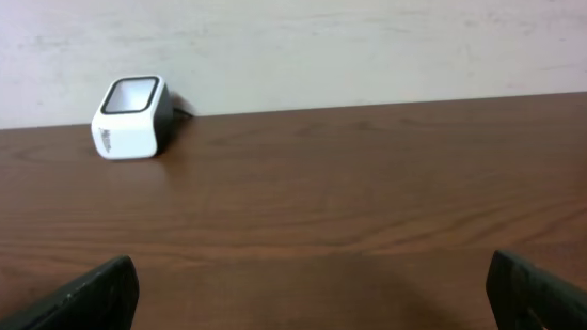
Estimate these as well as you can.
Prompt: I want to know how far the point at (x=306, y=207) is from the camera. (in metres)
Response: 0.38

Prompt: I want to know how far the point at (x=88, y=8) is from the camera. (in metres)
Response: 0.53

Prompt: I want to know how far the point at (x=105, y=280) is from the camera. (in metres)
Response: 0.08

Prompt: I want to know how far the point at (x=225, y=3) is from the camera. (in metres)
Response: 0.52

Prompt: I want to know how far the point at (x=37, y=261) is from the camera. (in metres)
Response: 0.35

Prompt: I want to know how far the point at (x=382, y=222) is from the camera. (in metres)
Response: 0.35

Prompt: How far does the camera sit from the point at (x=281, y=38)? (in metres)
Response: 0.55

